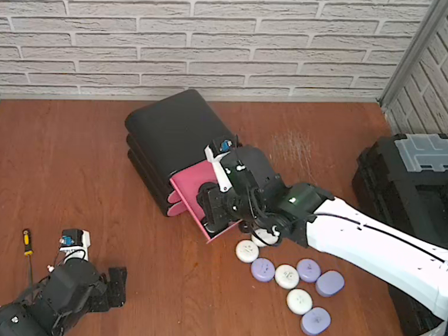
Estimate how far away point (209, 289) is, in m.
0.887
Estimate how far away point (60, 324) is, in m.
0.631
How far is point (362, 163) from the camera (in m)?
0.966
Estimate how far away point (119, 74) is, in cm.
120.5
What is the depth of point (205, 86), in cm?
123.5
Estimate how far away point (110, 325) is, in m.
0.841
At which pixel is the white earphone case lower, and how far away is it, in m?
(299, 301), 0.853 m
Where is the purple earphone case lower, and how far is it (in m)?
(315, 320), 0.826 m
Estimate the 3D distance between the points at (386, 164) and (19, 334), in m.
0.761
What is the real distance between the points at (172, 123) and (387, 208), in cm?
48.7
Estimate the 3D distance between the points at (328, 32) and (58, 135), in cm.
76.1
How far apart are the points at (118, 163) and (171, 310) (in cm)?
38.9
